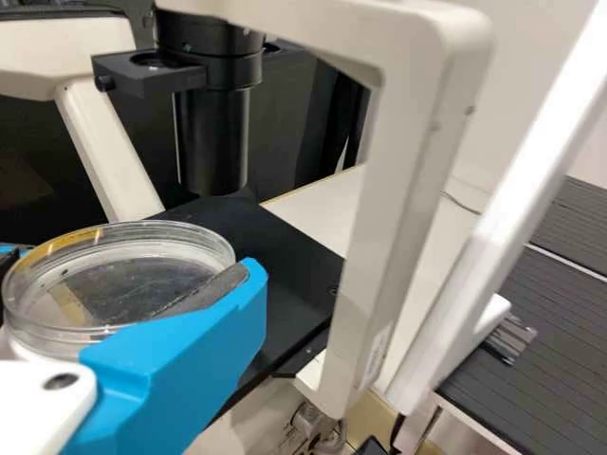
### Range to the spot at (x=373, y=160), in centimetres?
Approx. 16.9 centimetres

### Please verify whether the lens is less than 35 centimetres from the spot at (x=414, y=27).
Yes

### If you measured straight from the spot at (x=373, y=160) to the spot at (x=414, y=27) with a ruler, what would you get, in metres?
Approx. 0.049 metres

